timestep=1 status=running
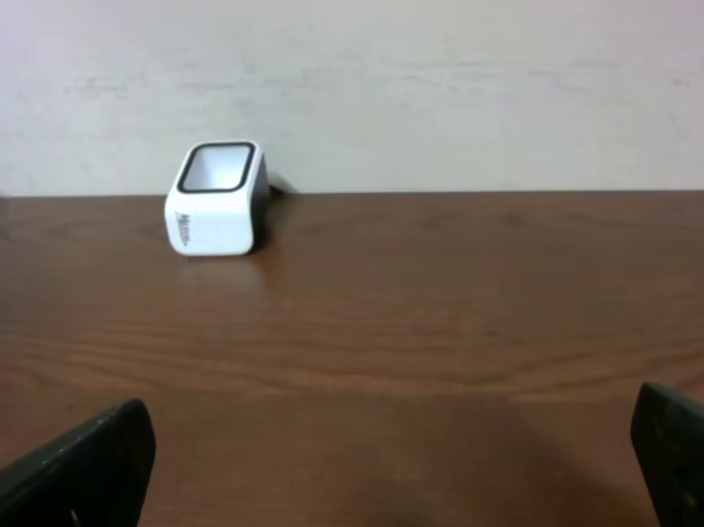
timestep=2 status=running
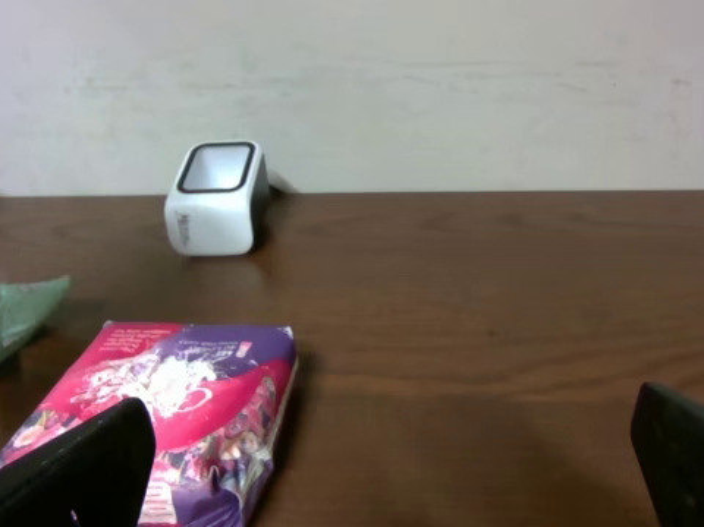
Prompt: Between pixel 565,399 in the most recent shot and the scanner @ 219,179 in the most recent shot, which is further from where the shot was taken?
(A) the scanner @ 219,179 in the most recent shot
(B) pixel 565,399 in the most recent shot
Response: A

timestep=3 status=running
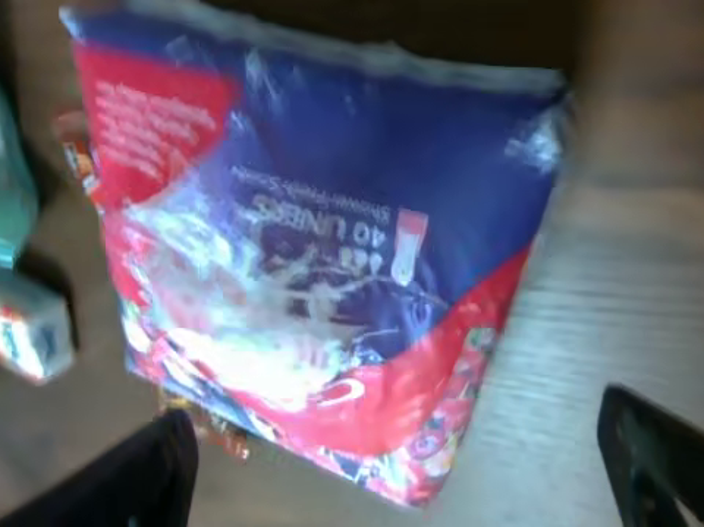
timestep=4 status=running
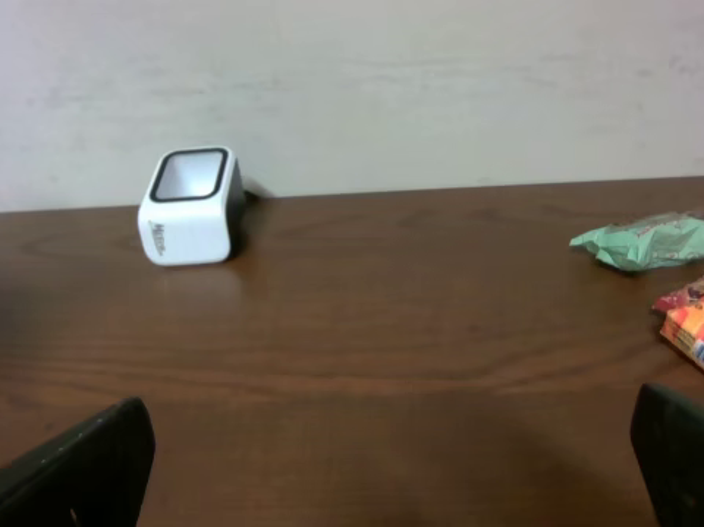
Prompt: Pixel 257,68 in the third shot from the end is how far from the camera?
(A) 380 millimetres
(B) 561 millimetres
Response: B

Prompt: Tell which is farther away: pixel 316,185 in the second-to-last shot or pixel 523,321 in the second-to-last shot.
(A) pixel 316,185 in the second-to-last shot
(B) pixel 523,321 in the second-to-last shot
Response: B

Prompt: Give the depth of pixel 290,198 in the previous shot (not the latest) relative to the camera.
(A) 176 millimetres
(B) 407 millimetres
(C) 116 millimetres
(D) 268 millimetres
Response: C

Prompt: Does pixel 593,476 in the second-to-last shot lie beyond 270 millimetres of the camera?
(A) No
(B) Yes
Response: A

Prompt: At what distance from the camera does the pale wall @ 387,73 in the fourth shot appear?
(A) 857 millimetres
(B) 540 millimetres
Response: B

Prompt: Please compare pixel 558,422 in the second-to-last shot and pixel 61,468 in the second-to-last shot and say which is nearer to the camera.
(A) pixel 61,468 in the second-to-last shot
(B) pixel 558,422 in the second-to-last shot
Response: B

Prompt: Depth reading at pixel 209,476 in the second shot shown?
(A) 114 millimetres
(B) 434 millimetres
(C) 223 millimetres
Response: C

